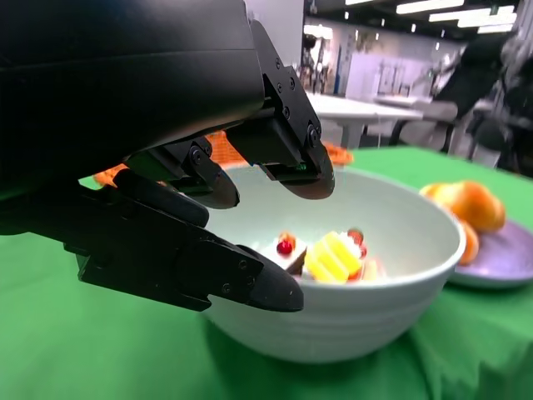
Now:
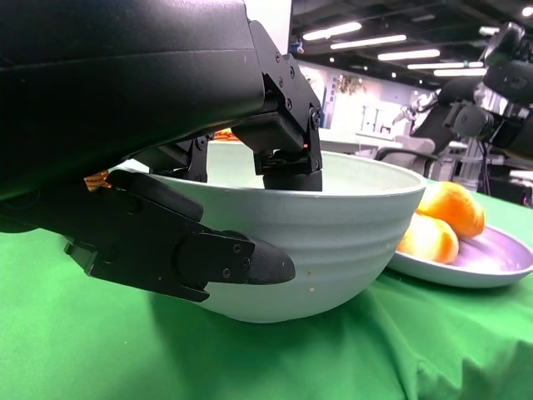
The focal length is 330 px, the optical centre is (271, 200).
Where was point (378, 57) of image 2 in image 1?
[396, 9]
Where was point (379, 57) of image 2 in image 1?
[397, 9]
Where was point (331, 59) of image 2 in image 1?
[346, 14]
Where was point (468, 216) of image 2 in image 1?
[488, 216]
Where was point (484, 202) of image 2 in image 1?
[506, 185]
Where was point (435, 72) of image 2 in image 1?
[459, 23]
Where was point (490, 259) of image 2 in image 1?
[511, 255]
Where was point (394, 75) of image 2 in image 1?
[413, 28]
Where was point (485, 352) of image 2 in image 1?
[500, 352]
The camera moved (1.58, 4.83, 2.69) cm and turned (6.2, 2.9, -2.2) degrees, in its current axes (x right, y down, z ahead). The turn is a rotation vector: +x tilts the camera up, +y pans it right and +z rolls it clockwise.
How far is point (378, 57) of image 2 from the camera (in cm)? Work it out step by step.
Match in image 1: (396, 9)
Lens distortion: small
With the camera's turn undone = (396, 9) rotated by (-6.2, -2.9, 2.2) degrees = (377, 61)
Disparity in y = 61 - 57 = 4 px, too small to triangulate
Depth by eye ≈ 521.2 cm
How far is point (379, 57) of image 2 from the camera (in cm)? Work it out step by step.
Match in image 1: (397, 9)
Lens distortion: small
With the camera's turn undone = (397, 9) rotated by (-6.2, -2.9, 2.2) degrees = (378, 61)
Disparity in y = 61 - 57 = 4 px, too small to triangulate
Depth by eye ≈ 520.4 cm
